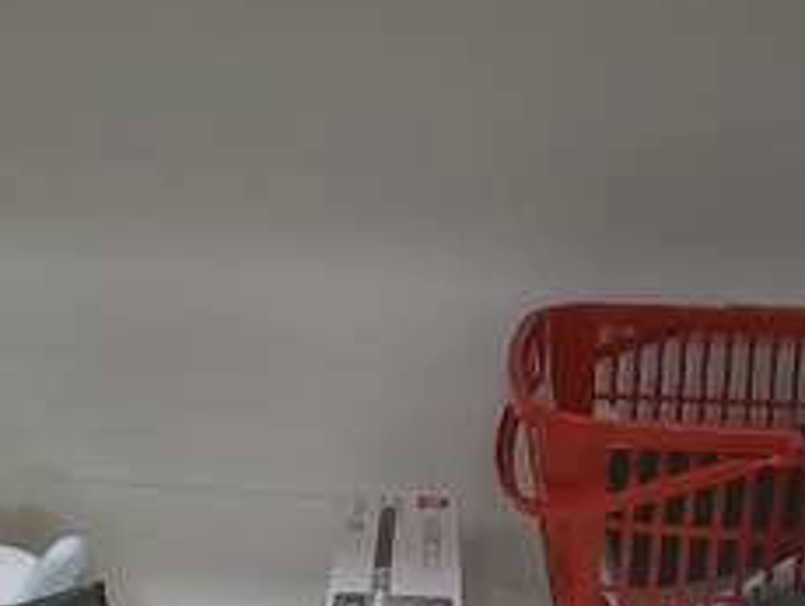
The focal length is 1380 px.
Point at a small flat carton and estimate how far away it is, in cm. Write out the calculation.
Position in the image: (390, 590)
Edge pixels: (327, 588), (463, 588)
Span in pixels = 463 - 327 = 136 px
Physical span ~ 5.8 cm
Distance from the camera = focal length * physical span / span in pixels = 1380 * 5.8 / 136 = 58.9 cm
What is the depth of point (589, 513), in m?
0.523
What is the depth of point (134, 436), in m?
0.736
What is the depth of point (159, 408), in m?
0.730
